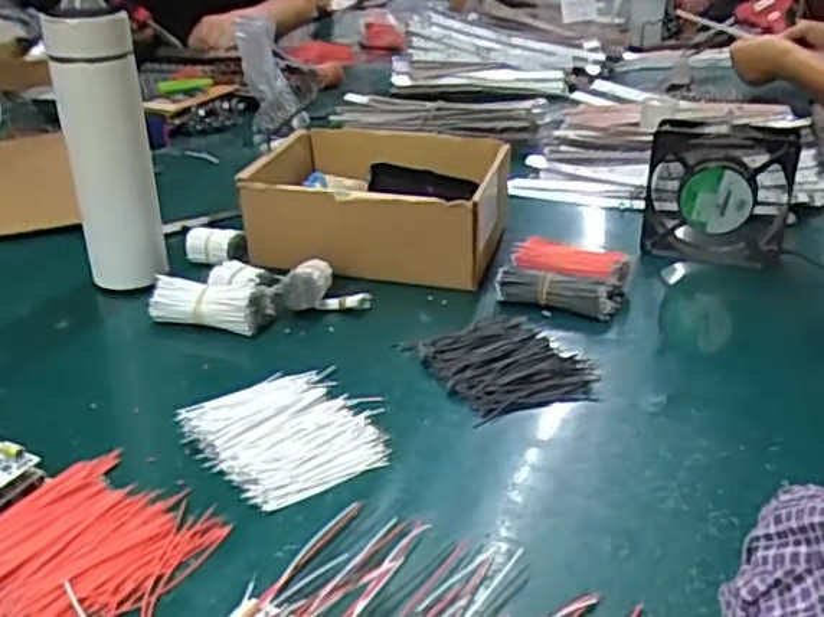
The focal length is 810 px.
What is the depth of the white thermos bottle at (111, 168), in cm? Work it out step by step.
Opposite edges: (84, 12), (130, 291)
Real span ≈ 23.9 cm
Apparent span = √((130 − 84)² + (291 − 12)²) = 283 px
Depth = focal length × real span / apparent span = 810 × 23.9 / 283 = 68.4 cm
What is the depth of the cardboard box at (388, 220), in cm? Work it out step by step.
Opposite edges: (236, 190), (506, 214)
Real span ≈ 25.3 cm
Apparent span = √((506 − 236)² + (214 − 190)²) = 271 px
Depth = focal length × real span / apparent span = 810 × 25.3 / 271 = 75.6 cm
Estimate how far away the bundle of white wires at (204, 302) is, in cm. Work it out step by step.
Opposite edges: (148, 299), (275, 313)
Real span ≈ 10.2 cm
Apparent span = √((275 − 148)² + (313 − 299)²) = 128 px
Depth = focal length × real span / apparent span = 810 × 10.2 / 128 = 64.5 cm
